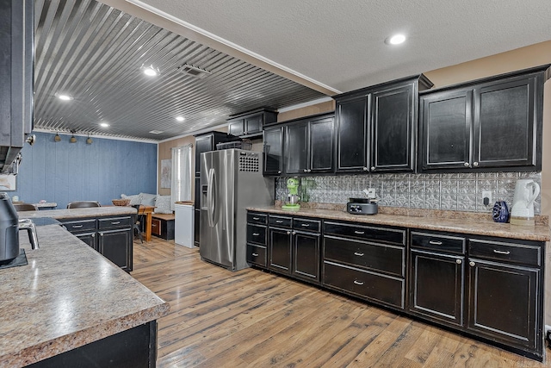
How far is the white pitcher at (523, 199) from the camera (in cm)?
236.1
